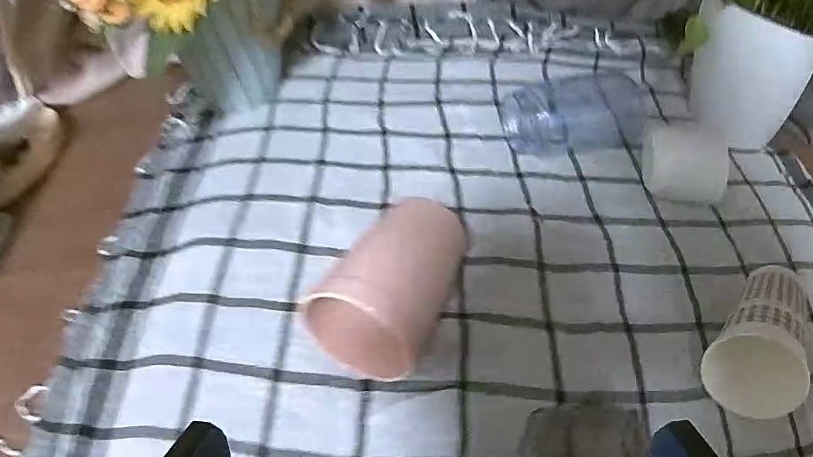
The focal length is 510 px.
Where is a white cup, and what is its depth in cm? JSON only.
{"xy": [684, 165], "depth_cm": 38.0}
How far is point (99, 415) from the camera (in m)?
0.29
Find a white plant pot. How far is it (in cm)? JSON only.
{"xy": [751, 73], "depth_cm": 40.5}
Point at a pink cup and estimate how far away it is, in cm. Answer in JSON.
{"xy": [383, 290], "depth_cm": 27.8}
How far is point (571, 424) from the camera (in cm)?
20.5
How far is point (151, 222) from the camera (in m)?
0.41
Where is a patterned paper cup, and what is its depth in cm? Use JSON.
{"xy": [759, 340], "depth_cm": 26.2}
